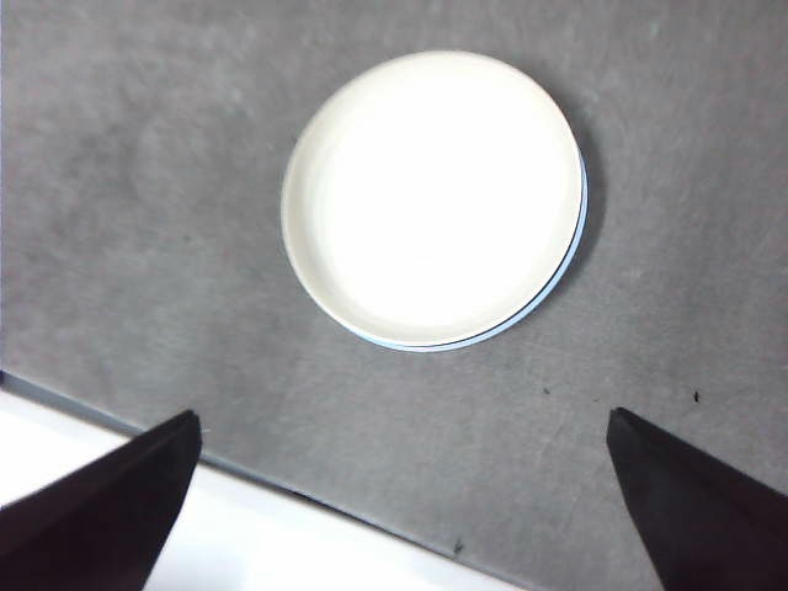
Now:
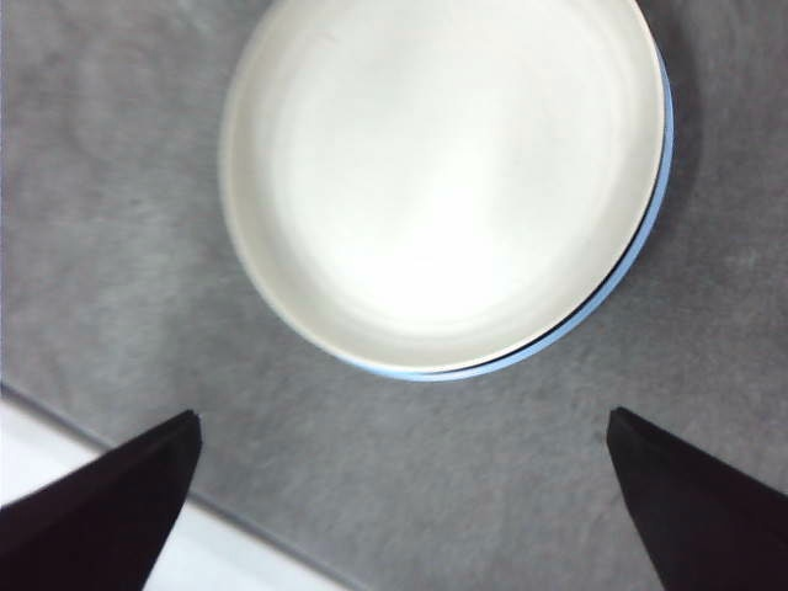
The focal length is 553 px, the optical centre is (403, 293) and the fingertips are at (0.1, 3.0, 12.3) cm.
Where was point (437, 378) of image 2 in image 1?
[436, 349]
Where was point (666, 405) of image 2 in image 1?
[590, 367]
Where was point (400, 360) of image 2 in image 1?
[409, 338]
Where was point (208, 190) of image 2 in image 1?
[253, 229]
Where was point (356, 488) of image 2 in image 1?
[369, 443]
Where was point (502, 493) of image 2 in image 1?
[481, 435]
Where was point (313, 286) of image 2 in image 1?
[343, 294]
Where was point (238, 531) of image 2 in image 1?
[268, 489]
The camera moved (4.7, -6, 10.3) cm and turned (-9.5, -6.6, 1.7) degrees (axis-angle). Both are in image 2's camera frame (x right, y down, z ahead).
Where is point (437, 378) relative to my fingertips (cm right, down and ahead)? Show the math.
Same point in image 1: (436, 349)
Lens distortion: small
Corrected for the turn = (436, 349) rotated by (9.5, 6.6, -1.7) degrees = (501, 255)
Parallax in y = 255 - 378 = -123 px
Pixels from centre = 255 - 293 = -38 px
Depth = (focal length × move down - pixels from centre × move ahead) / parallax = (553 × (-6) - (-38) × 10.3) / (-123) = (-3318 - (-391.4)) / (-123) = -2926.6 / (-123) = 23.8 cm
Right of the camera = (x - centre x) × depth / focal length = (437 - 403) × 23.8 / 553 = 1.5 cm
Down from the camera = (y - centre y) × depth / focal length = (378 - 293) × 23.8 / 553 = 3.7 cm
From the fingertips = (right, down, depth) - fingertips = (1.5, 3.7, 23.8) - (0.1, 3.0, 12.3) = (1.4, 0.7, 11.5) cm
Is that point where the fingertips would close? no
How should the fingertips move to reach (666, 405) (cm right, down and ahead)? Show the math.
Same point in image 1: (590, 367)
Lens distortion: small
Corrected for the turn = (590, 367) rotated by (9.5, 6.6, -1.7) degrees = (663, 269)
Parallax in y = 269 - 405 = -136 px
Pixels from centre = 269 - 293 = -24 px
Depth = (focal length × move down - pixels from centre × move ahead) / parallax = (553 × (-6) - (-24) × 10.3) / (-136) = (-3318 - (-247.2)) / (-136) = -3070.8 / (-136) = 22.6 cm
Right of the camera ≈ 10.6 cm
Down from the camera ≈ 4.5 cm
From the fingertips = (right, down, depth) - fingertips = (10.6, 4.5, 22.6) - (0.1, 3.0, 12.3) = (10.5, 1.5, 10.3) cm
Is that point where the fingertips would close? no
